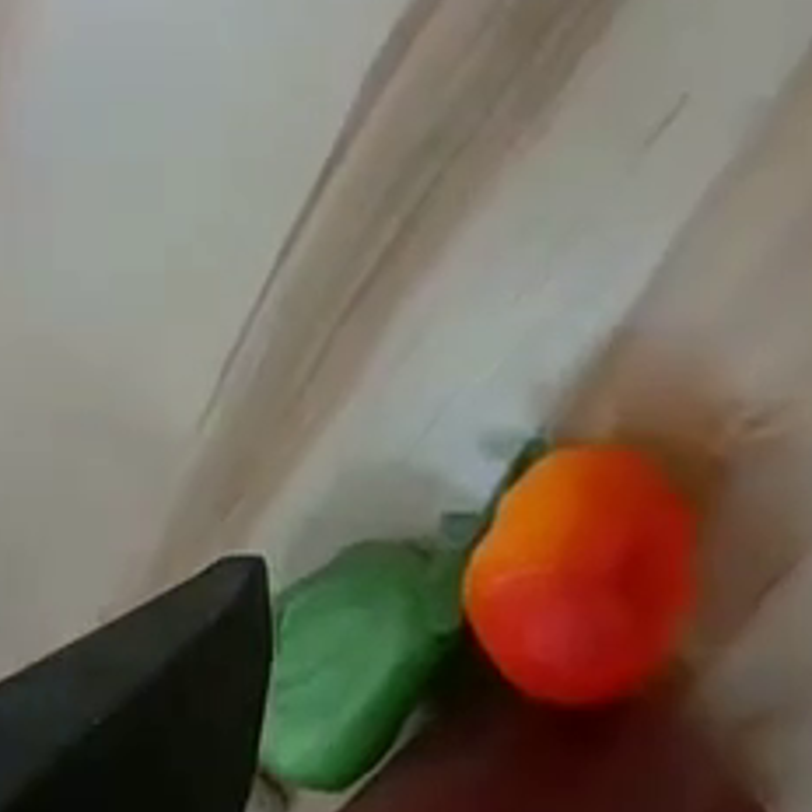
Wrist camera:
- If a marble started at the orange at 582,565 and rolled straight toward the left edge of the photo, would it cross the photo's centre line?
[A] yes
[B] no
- [A] yes
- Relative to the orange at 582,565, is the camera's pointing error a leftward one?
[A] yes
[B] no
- [A] yes
